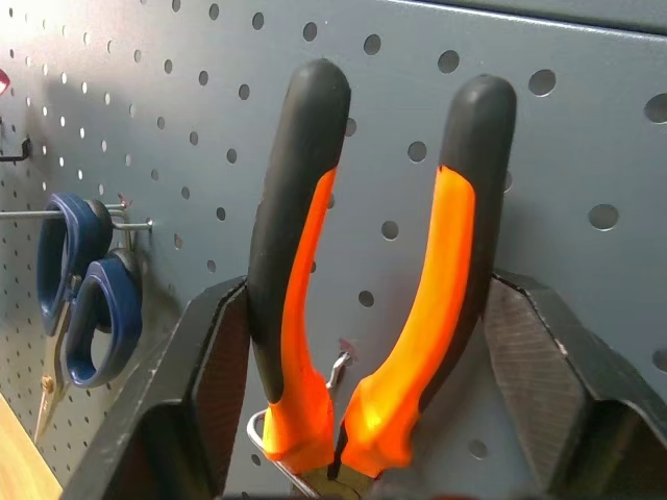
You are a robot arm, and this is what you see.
<question>hey which is further back, point (619, 21) or point (362, 85)</question>
<answer>point (362, 85)</answer>
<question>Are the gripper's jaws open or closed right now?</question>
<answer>Open.</answer>
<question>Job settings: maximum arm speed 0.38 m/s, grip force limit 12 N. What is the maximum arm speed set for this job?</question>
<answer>0.38 m/s.</answer>
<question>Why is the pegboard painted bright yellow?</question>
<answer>The pegboard is actually grey, not bright yellow.</answer>
<question>Which one is more in the foreground, point (183, 138) or the pliers at (427, 302)?</question>
<answer>pliers at (427, 302)</answer>
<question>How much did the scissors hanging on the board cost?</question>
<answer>Can't tell from the photo.</answer>
